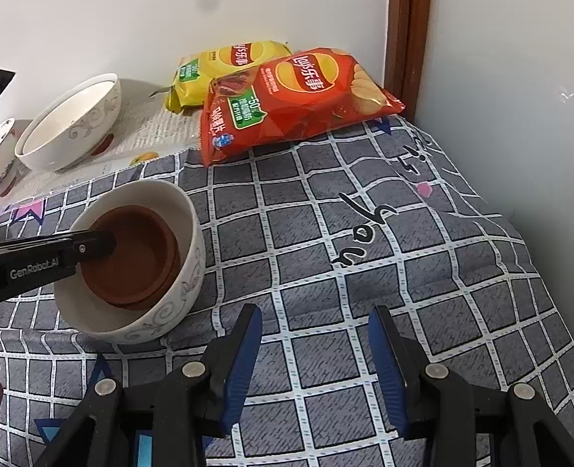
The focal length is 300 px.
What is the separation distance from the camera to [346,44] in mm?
442

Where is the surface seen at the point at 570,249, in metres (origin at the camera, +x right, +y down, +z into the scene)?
(0.292, 0.016, 0.212)

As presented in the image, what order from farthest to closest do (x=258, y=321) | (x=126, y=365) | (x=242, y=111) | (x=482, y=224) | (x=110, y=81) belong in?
(x=110, y=81) > (x=242, y=111) > (x=482, y=224) > (x=126, y=365) > (x=258, y=321)

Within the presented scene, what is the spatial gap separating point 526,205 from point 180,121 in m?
0.445

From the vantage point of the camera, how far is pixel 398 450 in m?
0.136

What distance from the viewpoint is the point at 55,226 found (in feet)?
0.929

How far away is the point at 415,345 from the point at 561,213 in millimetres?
283

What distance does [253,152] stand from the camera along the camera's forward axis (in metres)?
0.307

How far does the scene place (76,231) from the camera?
7.10 inches

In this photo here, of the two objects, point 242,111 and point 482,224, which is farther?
point 242,111

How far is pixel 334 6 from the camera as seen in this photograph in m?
0.384

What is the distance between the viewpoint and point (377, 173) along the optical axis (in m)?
0.254

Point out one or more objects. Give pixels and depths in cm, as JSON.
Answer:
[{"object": "grey checked cloth", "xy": [407, 245], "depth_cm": 19.8}]

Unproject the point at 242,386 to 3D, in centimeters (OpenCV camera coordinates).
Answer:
(-1.4, 4.6, 8.3)

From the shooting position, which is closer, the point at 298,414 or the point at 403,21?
the point at 298,414

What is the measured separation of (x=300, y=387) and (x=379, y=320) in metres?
0.097

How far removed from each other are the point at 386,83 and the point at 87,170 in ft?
1.667

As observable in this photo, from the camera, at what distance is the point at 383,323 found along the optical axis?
3.87 inches
